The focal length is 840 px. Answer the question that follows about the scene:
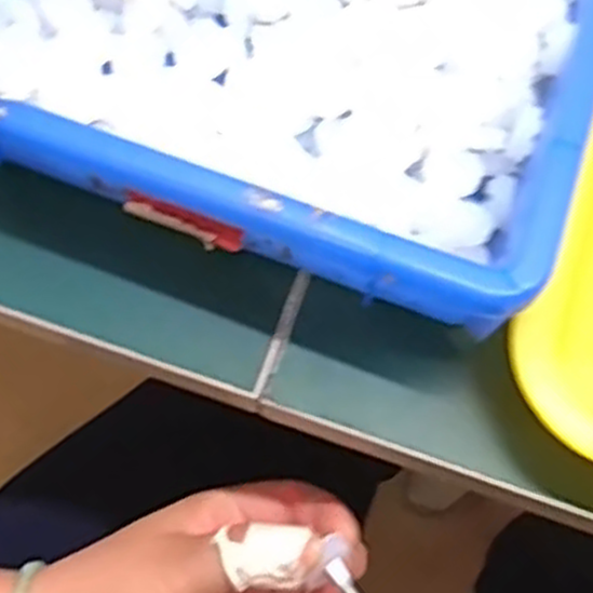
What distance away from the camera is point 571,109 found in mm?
280

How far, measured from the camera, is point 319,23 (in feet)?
1.08

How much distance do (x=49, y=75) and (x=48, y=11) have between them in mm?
31

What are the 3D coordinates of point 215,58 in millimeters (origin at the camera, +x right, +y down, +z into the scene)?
(-33, -96, 329)

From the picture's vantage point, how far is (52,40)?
0.32 metres

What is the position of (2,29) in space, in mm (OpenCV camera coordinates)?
(-113, -103, 315)

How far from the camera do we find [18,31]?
31.7 centimetres

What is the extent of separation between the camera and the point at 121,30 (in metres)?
0.33

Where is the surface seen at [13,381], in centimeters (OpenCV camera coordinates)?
(-33.3, 9.7, 101.7)

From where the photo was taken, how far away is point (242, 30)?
1.089 ft

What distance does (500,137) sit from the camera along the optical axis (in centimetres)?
30.6

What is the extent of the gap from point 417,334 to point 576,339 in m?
0.06

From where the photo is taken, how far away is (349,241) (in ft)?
0.83

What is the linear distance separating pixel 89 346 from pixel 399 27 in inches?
6.63

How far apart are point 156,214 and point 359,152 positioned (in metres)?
0.08

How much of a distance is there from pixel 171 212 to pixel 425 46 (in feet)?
0.39

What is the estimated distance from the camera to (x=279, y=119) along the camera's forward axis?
0.32m

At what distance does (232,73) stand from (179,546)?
182 millimetres
